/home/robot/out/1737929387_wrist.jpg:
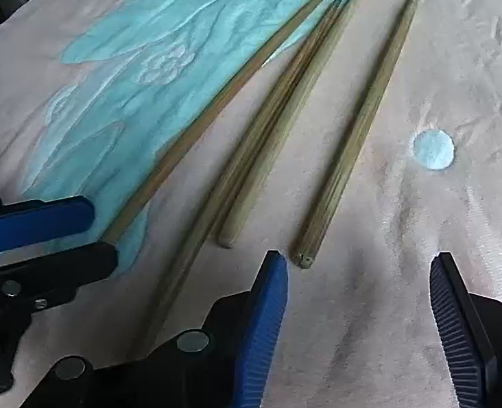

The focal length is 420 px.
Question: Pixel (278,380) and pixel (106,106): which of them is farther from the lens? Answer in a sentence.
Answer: Pixel (106,106) is farther.

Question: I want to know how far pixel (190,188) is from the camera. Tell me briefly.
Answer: Roughly 19.4 centimeters.

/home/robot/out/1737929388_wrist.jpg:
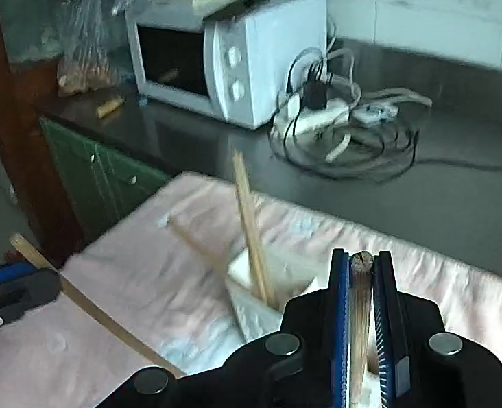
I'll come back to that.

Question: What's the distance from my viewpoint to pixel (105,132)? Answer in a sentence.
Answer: That's 101.3 centimeters.

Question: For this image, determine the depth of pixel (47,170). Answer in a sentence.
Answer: Pixel (47,170) sits about 136.5 centimeters away.

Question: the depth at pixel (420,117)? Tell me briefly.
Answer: Around 88.9 centimeters.

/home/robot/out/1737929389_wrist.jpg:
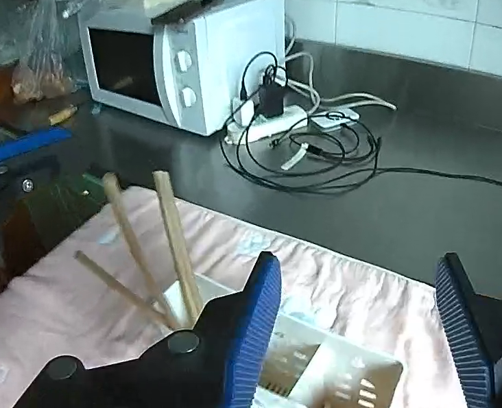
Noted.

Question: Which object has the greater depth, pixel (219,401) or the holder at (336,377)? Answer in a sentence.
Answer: The holder at (336,377) lies farther out.

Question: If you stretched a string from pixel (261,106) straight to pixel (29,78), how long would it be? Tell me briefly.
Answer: 75.3 centimeters or so.

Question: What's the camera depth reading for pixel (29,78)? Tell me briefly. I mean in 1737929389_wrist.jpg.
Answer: Somewhere near 109.0 centimeters.

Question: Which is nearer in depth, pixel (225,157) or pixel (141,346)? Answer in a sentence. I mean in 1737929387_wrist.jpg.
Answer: It looks like pixel (141,346) is nearer.

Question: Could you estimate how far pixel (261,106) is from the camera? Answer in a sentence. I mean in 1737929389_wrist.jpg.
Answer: It's roughly 83.3 centimeters from the lens.

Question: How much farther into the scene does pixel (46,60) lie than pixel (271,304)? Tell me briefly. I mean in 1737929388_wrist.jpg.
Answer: About 86.7 centimeters.

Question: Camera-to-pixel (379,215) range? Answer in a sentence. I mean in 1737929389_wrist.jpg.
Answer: Its depth is about 63.3 centimeters.

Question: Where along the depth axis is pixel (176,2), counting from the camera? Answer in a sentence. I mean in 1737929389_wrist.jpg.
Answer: It's 86.6 centimeters away.

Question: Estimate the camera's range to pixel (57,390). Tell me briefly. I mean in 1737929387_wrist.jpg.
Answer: Close to 7.4 centimeters.

